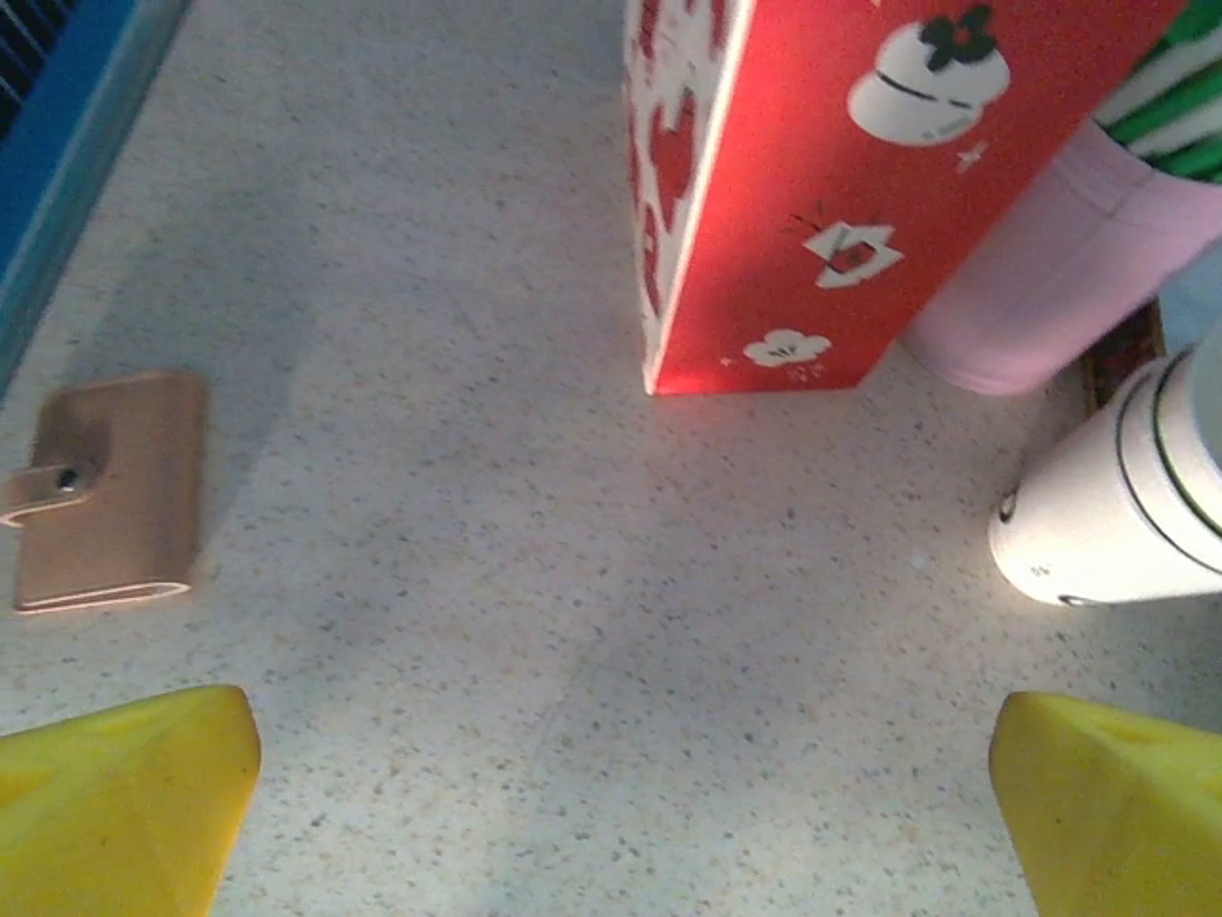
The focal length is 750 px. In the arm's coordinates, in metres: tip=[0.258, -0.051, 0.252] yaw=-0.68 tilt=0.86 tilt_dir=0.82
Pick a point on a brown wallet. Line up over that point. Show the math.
Brown wallet: at (105, 488)
Where the gripper would land: (581, 748)
Offset right in the image ~ -0.216 m
Offset up in the image ~ 0.105 m
Image right, in the arm's axes = (cos(yaw), sin(yaw)) = (cos(-0.68), sin(-0.68)) = (0.778, -0.629)
Image up, in the arm's axes = (-sin(yaw), cos(yaw)) = (0.629, 0.778)
Move = offset right * image right + offset up * image up = -0.216 * (0.778, -0.629) + 0.105 * (0.629, 0.778) = (-0.102, 0.218) m
New position = tip + move = (0.258, -0.051) + (-0.102, 0.218) = (0.156, 0.167) m
Length of the move = sqrt((-0.102)**2 + 0.218**2) = 0.241 m
Lined up already (within 0.02 m)? 0.241 >= 0.02, so no
